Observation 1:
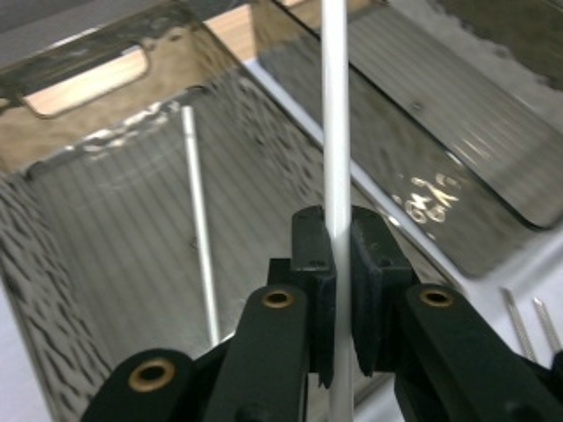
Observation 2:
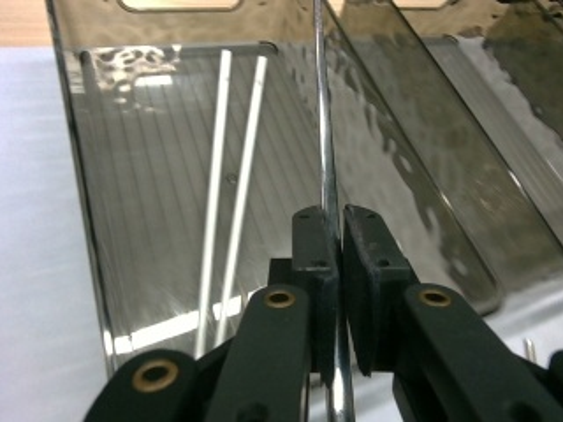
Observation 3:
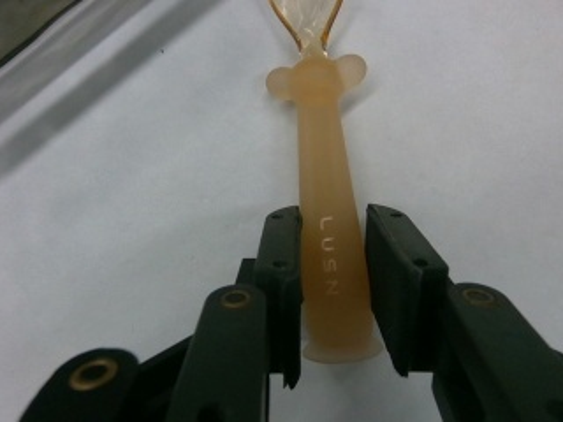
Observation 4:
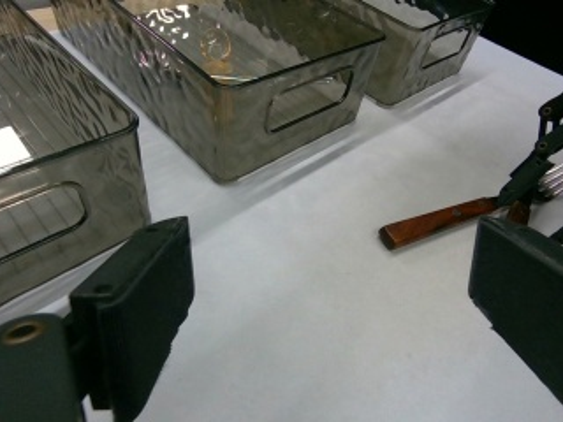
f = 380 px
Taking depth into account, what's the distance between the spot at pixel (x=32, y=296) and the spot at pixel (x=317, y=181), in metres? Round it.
Somewhere around 0.18 m.
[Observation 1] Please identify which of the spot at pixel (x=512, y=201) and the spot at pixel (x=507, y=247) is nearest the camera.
That's the spot at pixel (x=507, y=247).
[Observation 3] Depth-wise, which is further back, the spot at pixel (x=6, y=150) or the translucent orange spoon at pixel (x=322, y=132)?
The spot at pixel (x=6, y=150), by depth.
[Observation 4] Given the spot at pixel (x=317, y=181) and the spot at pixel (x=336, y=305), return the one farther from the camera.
That's the spot at pixel (x=317, y=181).
